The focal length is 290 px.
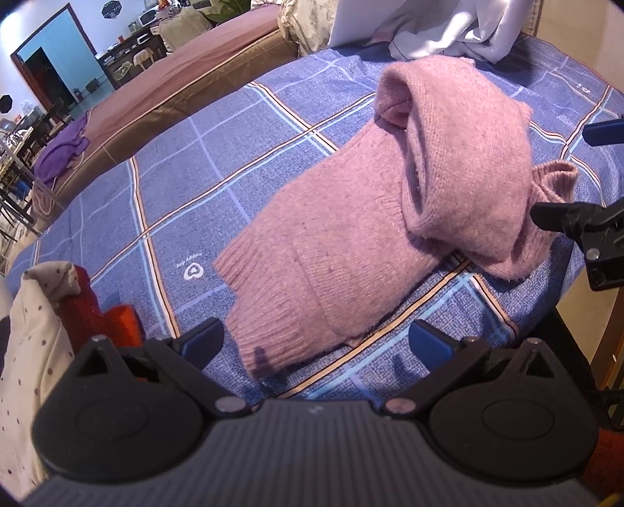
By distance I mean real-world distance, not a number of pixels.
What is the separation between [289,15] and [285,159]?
892 millimetres

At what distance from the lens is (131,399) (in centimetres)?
5.3

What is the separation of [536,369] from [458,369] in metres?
0.03

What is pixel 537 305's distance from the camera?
8.83 inches

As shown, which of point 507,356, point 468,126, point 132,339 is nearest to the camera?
point 507,356

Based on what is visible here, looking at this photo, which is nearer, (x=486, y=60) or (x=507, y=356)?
(x=507, y=356)

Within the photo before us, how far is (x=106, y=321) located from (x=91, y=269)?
15.9 cm

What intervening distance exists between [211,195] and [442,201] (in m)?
0.32

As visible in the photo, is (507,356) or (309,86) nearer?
(507,356)

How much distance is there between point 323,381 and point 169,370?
18.4 centimetres

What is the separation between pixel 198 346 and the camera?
0.11 meters

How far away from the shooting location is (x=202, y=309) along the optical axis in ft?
1.00

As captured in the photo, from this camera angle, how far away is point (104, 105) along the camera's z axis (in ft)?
2.91

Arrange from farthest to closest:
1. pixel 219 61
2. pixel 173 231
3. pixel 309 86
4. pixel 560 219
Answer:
pixel 219 61, pixel 309 86, pixel 173 231, pixel 560 219

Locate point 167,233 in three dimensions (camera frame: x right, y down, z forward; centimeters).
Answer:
(-20.7, -2.8, 36.8)

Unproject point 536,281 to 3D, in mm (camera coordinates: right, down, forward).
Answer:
(224, 29, 231)

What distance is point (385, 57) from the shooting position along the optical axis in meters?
0.47

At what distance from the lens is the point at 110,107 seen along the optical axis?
818 millimetres

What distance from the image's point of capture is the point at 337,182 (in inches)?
10.61

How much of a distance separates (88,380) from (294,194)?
231mm

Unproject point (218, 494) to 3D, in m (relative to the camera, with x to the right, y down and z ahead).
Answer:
(-0.016, 0.040, 0.034)

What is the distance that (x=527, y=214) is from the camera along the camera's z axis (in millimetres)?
198

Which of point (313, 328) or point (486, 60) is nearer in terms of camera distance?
point (313, 328)
